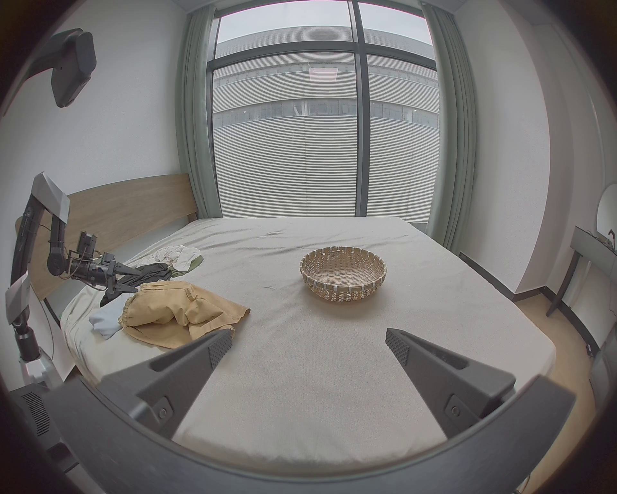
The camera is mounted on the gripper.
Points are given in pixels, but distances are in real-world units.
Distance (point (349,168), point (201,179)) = 1.4 meters
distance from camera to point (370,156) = 1.2 meters
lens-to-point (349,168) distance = 1.4 meters
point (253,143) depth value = 1.3 meters
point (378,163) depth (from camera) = 1.3 meters
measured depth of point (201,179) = 1.3 meters
